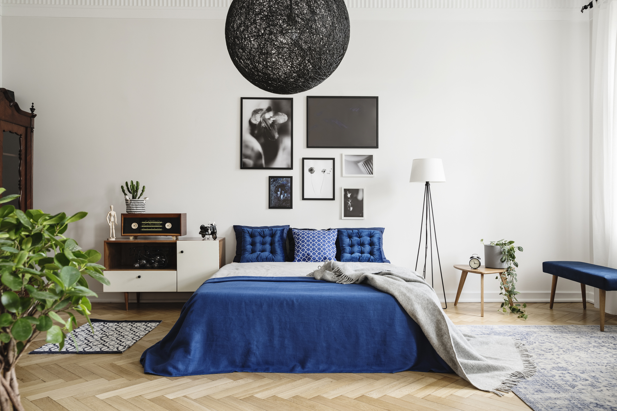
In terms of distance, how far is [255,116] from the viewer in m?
4.38

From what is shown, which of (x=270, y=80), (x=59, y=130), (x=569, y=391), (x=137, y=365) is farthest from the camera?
(x=59, y=130)

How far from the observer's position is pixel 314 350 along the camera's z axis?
2.50 metres

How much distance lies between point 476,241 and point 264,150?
2.73m

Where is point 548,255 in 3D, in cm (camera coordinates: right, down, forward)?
(285, 60, 443)

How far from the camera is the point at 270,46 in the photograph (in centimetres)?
139

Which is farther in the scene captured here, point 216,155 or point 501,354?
point 216,155

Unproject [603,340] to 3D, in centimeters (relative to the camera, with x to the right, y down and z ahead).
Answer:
(243, 112, 307)

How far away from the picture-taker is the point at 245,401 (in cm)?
212

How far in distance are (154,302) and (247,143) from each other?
2157 millimetres

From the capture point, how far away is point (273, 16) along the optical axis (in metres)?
1.36

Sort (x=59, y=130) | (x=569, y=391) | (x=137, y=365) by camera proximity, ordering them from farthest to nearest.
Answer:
(x=59, y=130) > (x=137, y=365) > (x=569, y=391)

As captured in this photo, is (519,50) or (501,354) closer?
(501,354)

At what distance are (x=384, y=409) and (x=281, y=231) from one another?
2.41m

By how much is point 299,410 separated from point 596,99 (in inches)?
179

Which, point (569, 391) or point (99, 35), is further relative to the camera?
point (99, 35)

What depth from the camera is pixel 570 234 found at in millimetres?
4418

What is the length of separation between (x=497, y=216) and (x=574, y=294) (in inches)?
50.4

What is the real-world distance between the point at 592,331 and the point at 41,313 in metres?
4.07

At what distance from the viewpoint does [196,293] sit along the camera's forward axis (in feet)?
8.64

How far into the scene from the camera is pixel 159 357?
2582 mm

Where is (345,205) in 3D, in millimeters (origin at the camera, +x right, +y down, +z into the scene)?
(432, 2, 4395)

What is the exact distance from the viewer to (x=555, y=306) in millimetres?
4180
